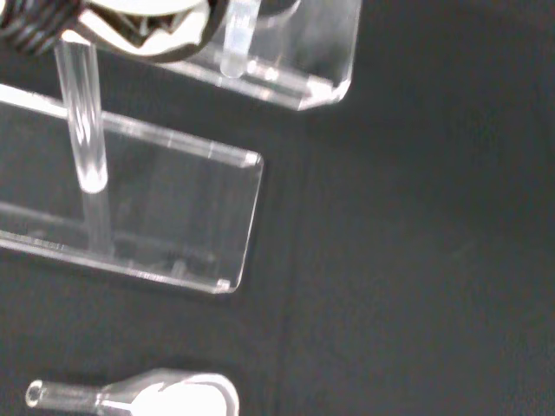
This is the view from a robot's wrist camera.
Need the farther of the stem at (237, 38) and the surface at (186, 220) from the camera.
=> The surface at (186, 220)
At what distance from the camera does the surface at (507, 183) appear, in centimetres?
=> 43 cm
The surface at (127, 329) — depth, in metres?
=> 0.30 m
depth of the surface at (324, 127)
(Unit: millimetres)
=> 401 mm
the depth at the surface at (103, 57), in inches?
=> 15 in
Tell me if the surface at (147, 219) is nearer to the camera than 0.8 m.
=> Yes
